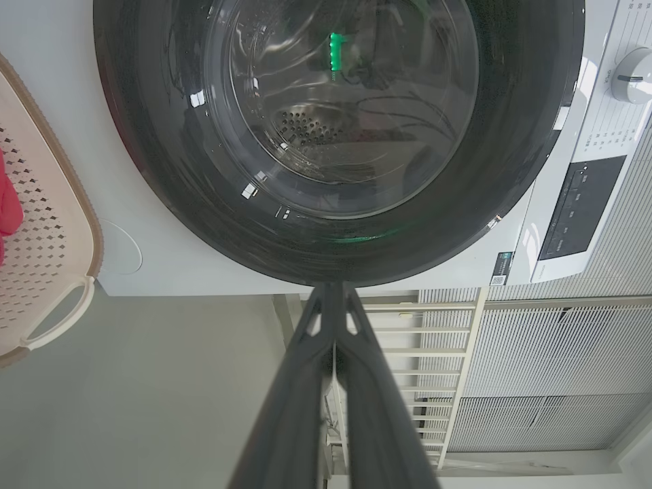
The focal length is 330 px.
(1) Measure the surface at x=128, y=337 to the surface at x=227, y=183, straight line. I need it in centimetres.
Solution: About 45.2 centimeters.
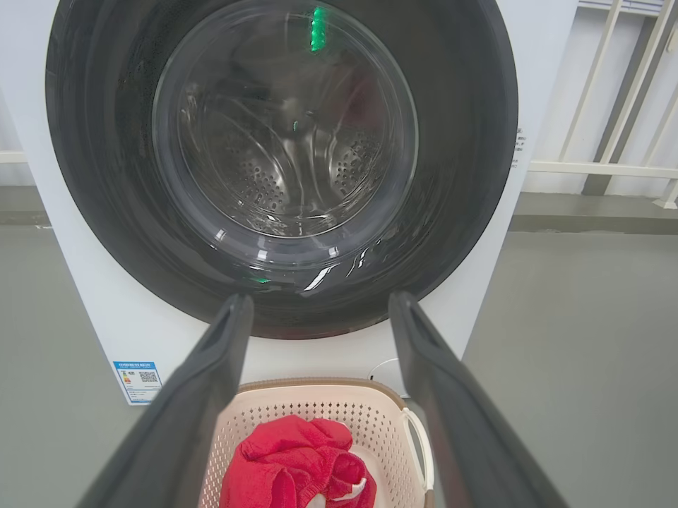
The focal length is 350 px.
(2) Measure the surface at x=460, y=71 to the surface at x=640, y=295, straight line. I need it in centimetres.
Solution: About 97.6 centimeters.
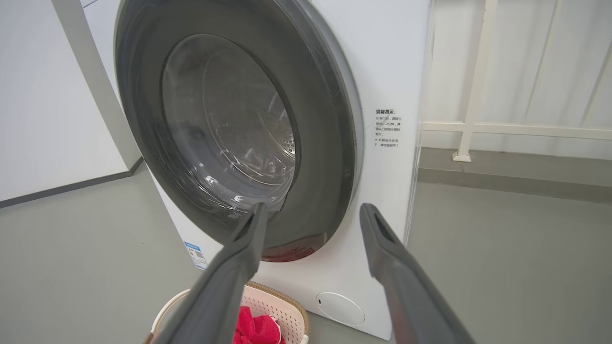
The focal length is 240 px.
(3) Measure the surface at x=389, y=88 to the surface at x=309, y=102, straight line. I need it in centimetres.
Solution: About 8.8 centimeters.
